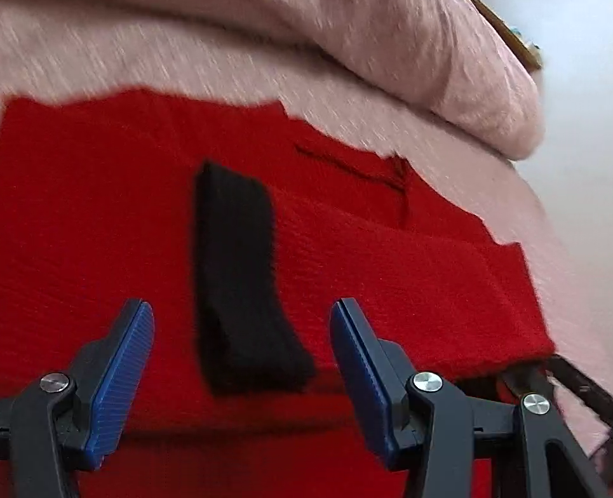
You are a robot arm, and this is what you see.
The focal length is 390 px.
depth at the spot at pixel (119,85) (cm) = 21.1
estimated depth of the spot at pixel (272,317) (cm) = 16.1
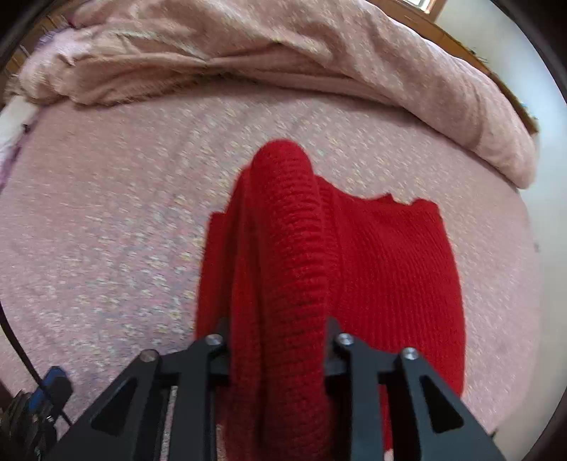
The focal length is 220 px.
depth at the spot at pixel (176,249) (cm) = 19.0
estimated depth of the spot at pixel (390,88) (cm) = 23.6
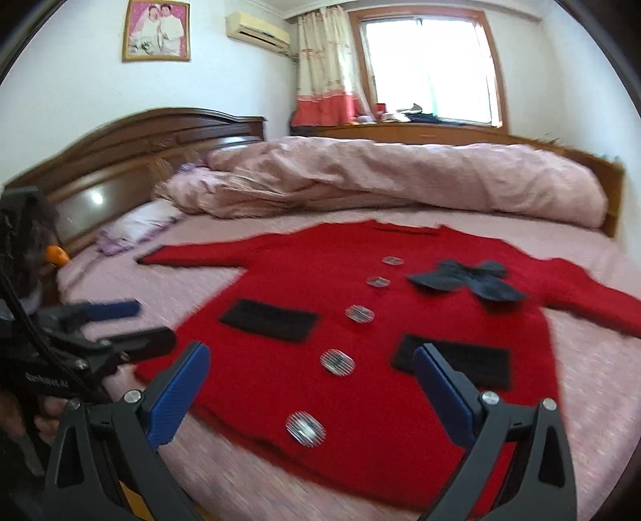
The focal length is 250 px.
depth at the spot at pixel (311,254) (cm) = 40.9
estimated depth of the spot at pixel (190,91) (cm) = 123.5
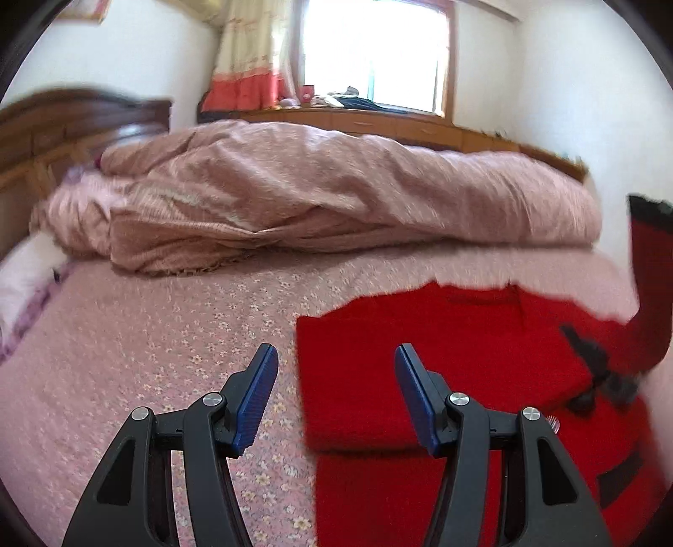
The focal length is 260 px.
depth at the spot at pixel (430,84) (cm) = 191.6
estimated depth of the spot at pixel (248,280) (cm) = 35.1
